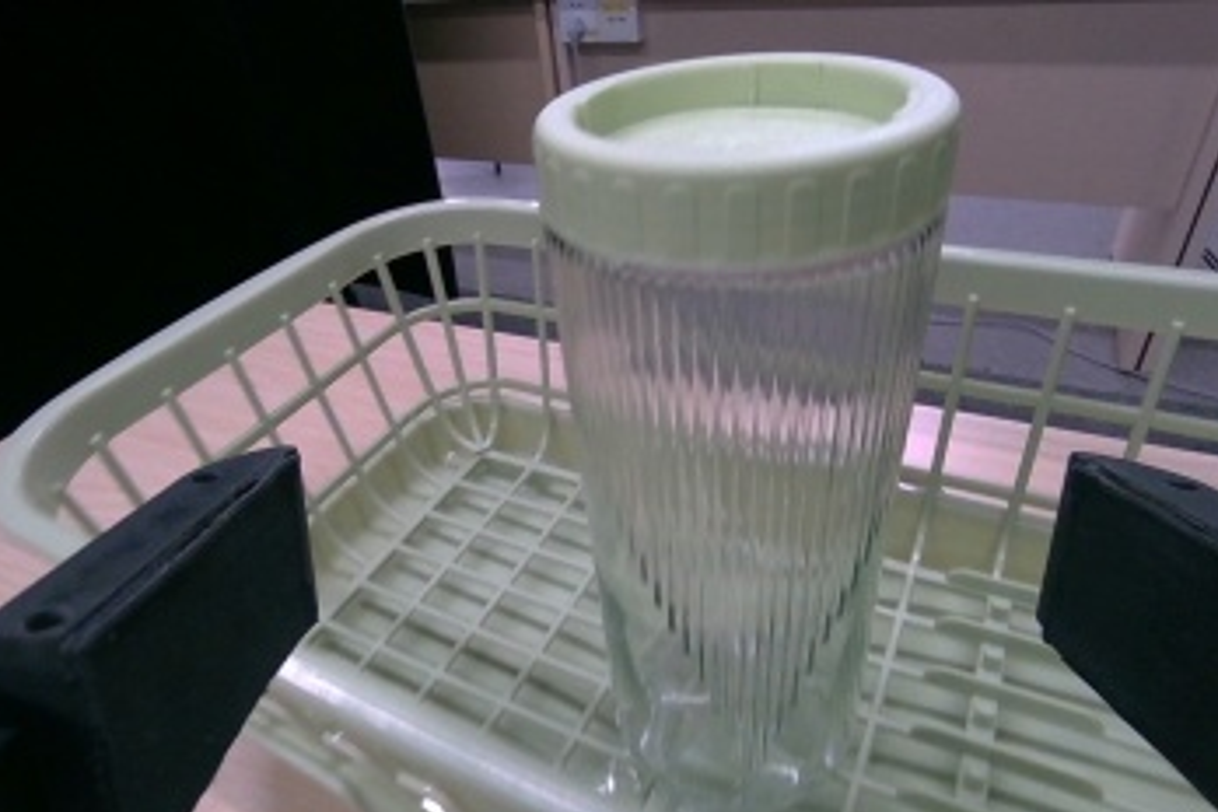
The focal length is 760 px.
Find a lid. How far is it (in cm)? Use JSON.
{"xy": [757, 159], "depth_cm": 11.7}
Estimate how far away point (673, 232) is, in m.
0.12
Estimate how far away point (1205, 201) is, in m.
1.22
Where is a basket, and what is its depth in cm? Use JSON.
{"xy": [428, 621], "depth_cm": 31.2}
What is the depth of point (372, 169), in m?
1.32
